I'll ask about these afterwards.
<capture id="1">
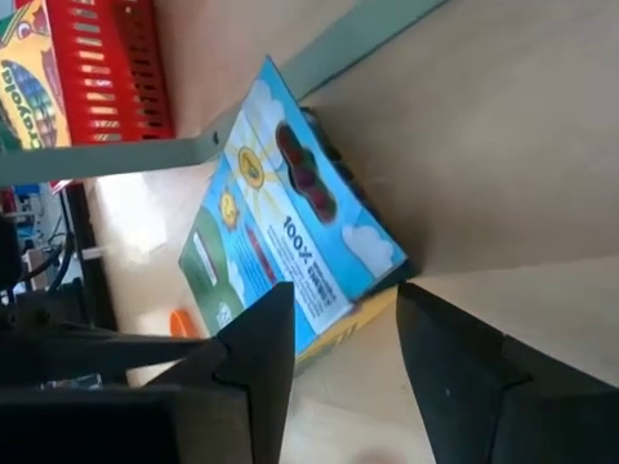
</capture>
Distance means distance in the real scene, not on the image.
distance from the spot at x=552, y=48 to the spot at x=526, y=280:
1.9 inches
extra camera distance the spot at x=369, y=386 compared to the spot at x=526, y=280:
1.9 inches
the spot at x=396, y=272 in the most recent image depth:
4.8 inches
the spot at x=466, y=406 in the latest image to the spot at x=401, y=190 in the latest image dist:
2.5 inches
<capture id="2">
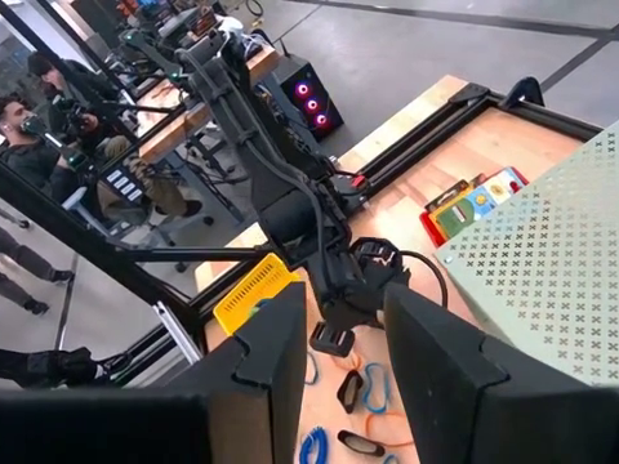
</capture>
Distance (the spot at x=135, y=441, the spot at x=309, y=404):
23.9 inches
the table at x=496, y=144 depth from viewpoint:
28.6 inches
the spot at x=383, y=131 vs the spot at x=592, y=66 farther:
the spot at x=592, y=66
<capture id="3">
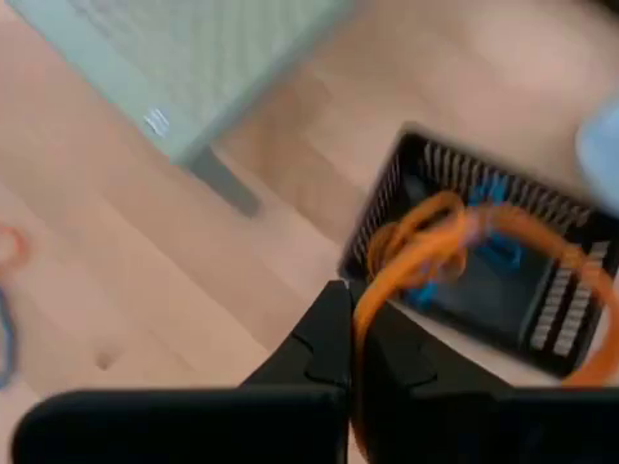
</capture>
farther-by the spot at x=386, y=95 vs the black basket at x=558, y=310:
2.3 inches
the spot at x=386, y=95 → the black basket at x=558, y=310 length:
8.0 inches
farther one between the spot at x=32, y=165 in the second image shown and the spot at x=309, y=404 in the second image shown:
the spot at x=32, y=165 in the second image shown
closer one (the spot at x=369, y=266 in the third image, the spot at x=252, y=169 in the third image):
the spot at x=369, y=266 in the third image
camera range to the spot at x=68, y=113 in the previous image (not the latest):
81.0 inches
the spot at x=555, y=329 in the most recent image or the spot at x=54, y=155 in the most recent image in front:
the spot at x=555, y=329 in the most recent image
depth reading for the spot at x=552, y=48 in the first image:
3.2 inches
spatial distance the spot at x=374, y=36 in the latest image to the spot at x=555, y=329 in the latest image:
10.3 inches
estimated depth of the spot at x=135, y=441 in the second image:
1.3 inches
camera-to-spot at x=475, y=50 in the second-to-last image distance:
99.9 inches
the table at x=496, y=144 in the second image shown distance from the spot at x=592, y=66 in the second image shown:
66.0 inches
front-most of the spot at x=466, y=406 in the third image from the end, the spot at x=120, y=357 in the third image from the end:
the spot at x=466, y=406 in the third image from the end
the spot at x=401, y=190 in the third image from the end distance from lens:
4.6 inches
